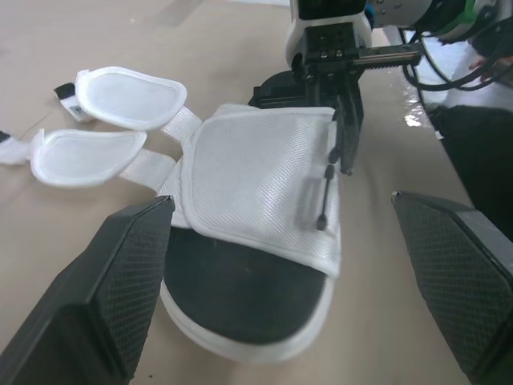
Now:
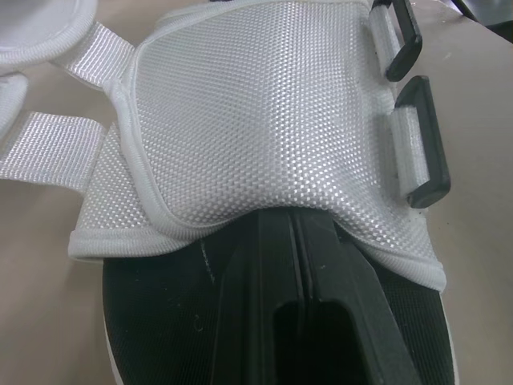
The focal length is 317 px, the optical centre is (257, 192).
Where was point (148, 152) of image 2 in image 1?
moved
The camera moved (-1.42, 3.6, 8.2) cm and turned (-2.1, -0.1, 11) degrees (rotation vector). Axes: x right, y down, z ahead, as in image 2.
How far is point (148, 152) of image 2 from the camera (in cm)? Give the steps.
Same point in image 1: it moved, so can't triangulate
Depth ≈ 9.6 cm
